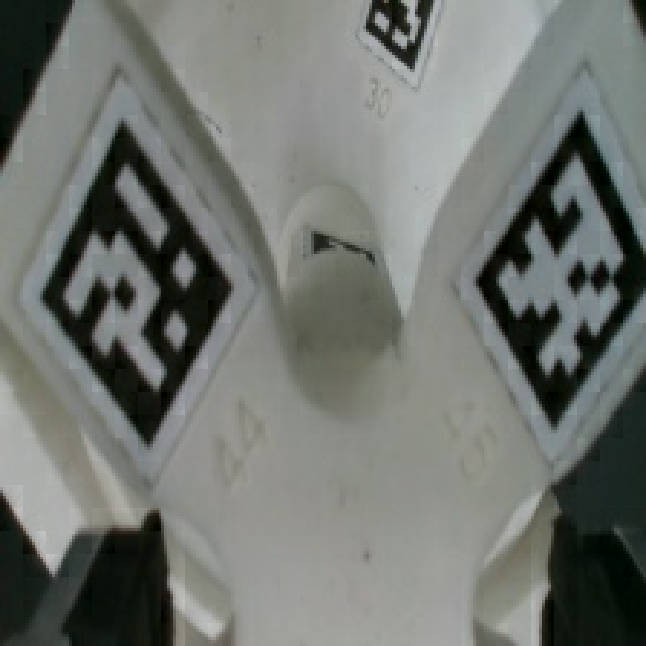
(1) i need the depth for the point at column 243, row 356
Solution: 2.4 in
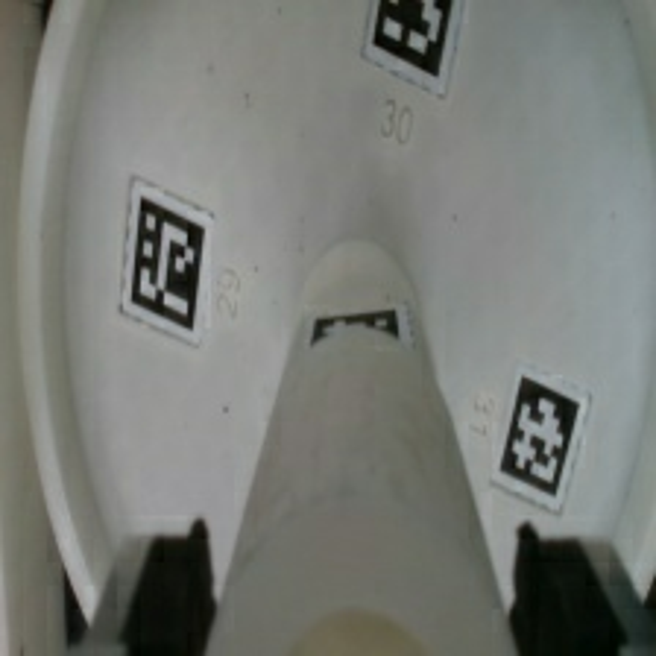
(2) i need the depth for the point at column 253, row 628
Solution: 2.3 in
